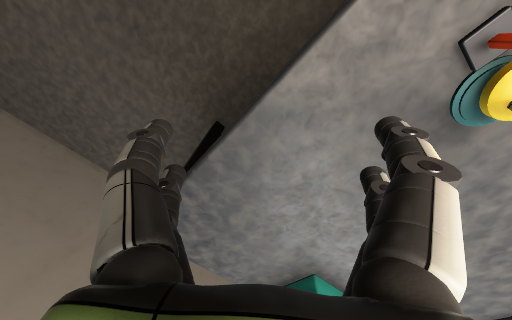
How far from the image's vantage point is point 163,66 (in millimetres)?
1070

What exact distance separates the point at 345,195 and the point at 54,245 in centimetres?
153.7

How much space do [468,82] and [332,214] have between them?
365 mm

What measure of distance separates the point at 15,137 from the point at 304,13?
6.288 feet

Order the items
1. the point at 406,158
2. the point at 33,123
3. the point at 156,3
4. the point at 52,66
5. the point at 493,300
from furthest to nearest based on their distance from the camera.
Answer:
1. the point at 33,123
2. the point at 52,66
3. the point at 156,3
4. the point at 493,300
5. the point at 406,158

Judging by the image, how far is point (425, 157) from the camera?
0.242 ft

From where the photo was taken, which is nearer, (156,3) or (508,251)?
(508,251)

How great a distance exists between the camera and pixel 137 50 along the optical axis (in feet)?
3.398

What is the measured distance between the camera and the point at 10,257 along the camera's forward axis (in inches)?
37.17

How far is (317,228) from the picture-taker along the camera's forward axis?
1.776 ft

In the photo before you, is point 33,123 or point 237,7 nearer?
point 237,7

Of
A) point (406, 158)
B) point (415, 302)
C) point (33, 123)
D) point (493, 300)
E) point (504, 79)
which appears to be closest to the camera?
point (415, 302)

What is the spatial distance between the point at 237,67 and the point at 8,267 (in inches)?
59.46

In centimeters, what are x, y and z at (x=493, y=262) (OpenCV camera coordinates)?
(70.5, 30.4, 56.5)

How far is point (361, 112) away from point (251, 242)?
1.558 feet

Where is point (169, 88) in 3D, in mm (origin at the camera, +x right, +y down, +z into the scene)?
(-515, -426, 1133)

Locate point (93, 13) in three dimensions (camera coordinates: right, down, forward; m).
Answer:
(-0.820, -0.739, 0.960)

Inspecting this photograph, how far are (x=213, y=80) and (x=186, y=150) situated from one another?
53.6 cm

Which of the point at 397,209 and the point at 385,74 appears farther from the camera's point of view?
the point at 385,74

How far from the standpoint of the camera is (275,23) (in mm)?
927

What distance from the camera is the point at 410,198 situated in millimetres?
56

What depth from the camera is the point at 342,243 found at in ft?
1.867

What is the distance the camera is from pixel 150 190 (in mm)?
66
